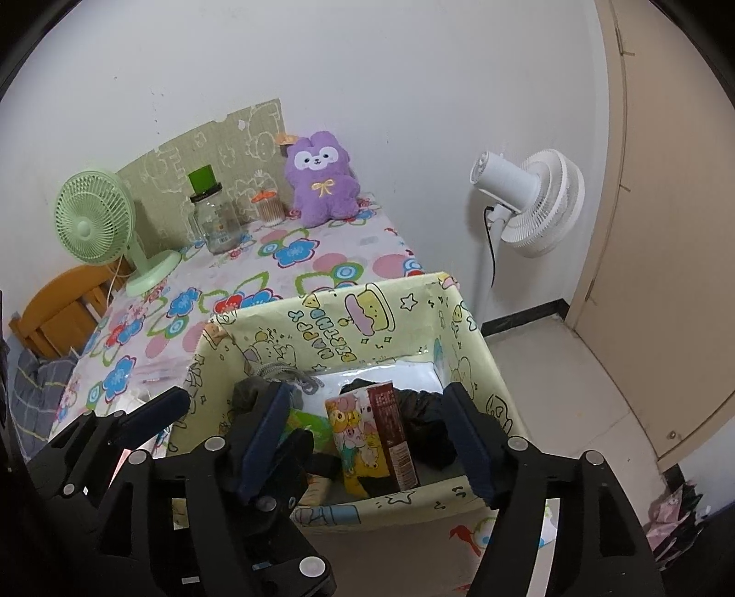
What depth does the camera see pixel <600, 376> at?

35.0 in

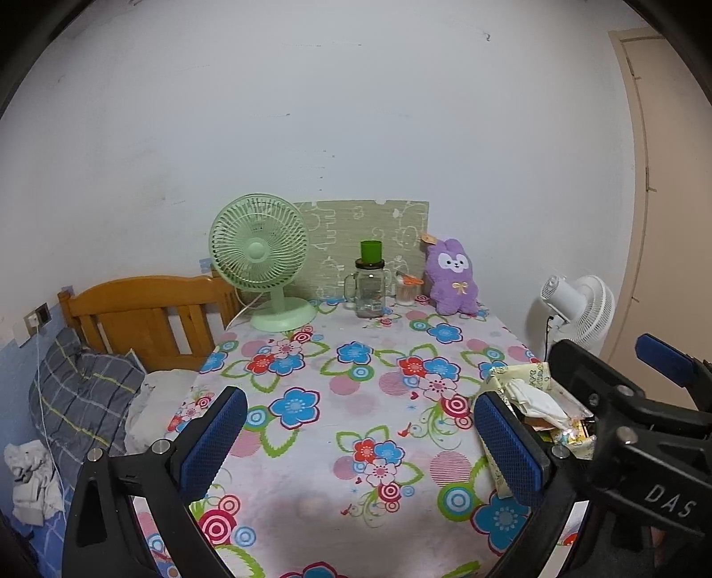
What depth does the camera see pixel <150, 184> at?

23.2 in

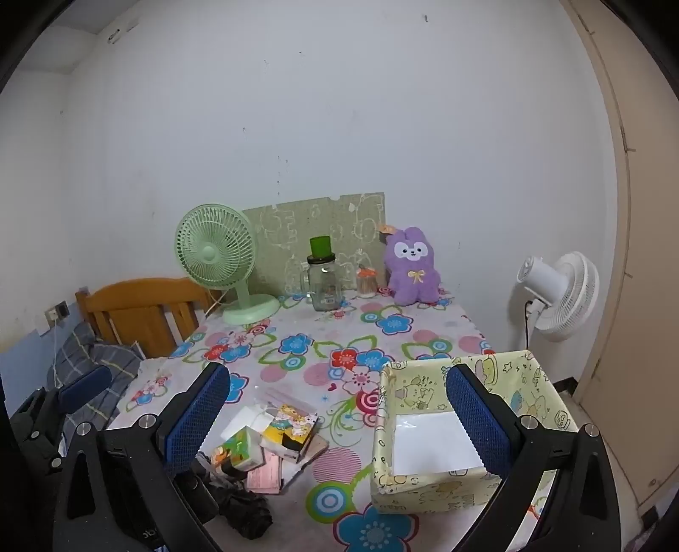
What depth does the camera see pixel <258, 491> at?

8.4 in

